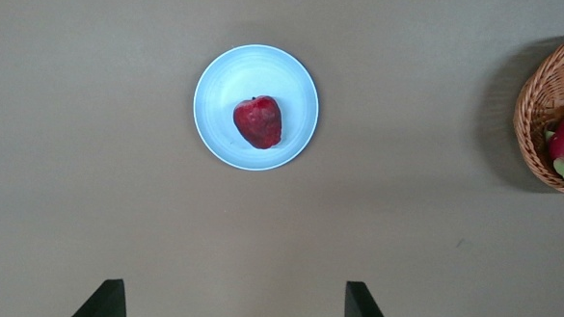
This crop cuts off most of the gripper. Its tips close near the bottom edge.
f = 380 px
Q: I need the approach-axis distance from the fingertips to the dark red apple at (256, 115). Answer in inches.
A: 15.9
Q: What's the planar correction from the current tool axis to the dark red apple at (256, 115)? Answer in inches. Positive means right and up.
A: 0.3, 3.8
